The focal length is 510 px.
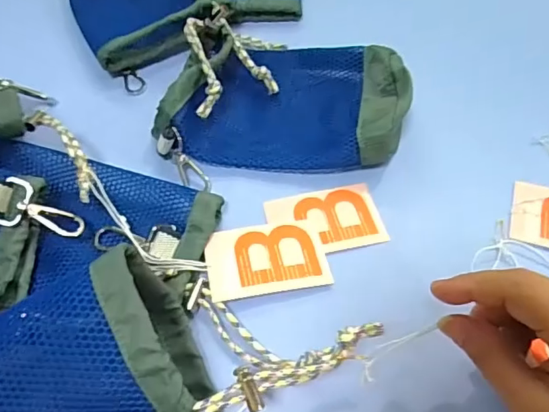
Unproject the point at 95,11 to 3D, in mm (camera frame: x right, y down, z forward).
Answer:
(-182, -197, 516)

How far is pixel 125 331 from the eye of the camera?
0.820ft

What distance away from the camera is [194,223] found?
1.155 ft

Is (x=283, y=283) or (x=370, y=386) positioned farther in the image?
(x=283, y=283)

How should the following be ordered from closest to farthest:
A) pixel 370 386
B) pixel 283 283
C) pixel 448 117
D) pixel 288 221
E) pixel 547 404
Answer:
pixel 547 404 → pixel 370 386 → pixel 283 283 → pixel 288 221 → pixel 448 117

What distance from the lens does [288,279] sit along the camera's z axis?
1.103ft

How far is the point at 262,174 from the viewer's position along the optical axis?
15.84 inches

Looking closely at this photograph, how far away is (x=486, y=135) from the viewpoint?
0.422m

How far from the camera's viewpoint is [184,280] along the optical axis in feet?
1.094

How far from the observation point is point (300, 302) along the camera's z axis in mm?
330

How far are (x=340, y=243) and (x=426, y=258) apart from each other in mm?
59

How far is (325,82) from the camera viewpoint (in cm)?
44.6

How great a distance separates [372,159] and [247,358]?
0.171 m

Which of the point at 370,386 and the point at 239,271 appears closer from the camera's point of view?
the point at 370,386

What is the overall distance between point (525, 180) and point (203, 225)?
0.801 feet

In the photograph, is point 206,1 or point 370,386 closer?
point 370,386

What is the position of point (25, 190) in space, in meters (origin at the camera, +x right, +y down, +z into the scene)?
(-0.170, -0.011, 0.346)

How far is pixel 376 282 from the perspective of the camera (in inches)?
13.15

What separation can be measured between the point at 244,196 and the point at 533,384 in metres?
0.228

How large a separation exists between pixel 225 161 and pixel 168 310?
0.470 ft

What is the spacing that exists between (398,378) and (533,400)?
0.084 metres

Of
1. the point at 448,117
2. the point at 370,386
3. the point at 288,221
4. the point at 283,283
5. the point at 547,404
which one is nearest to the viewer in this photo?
the point at 547,404

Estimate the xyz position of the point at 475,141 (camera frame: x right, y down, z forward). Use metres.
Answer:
(0.165, -0.053, 0.417)
